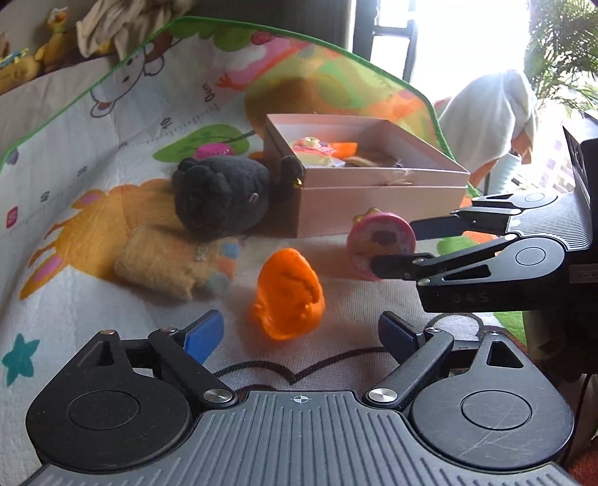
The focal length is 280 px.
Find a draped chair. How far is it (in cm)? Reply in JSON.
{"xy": [493, 115], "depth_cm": 85.8}
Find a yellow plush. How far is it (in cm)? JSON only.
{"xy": [168, 261], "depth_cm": 18.5}
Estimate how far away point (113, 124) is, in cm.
45.4
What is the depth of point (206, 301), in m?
0.185
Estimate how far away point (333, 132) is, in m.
0.383
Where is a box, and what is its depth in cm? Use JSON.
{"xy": [349, 202], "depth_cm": 24.2}
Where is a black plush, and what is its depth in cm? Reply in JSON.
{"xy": [224, 194], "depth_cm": 19.6}
